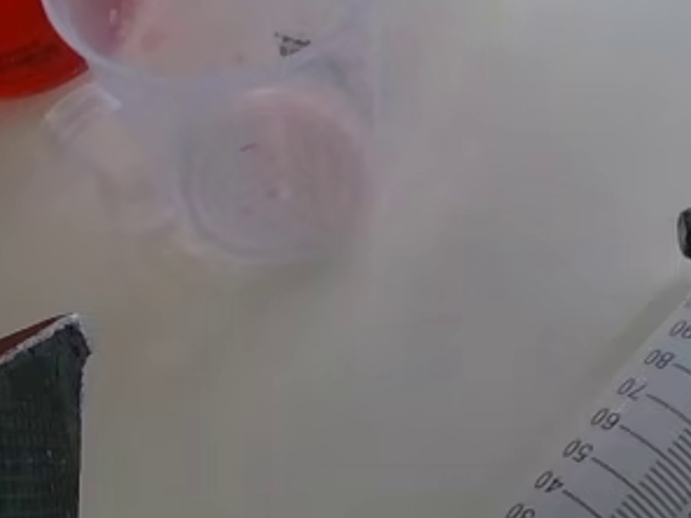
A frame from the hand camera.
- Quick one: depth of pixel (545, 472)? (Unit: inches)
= 8.6
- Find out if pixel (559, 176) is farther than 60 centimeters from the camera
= Nope.
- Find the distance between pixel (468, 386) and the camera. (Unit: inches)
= 9.1
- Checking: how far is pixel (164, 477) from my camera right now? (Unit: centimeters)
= 22.2
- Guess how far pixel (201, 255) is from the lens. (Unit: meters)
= 0.251
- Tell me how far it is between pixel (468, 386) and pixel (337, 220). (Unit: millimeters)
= 59
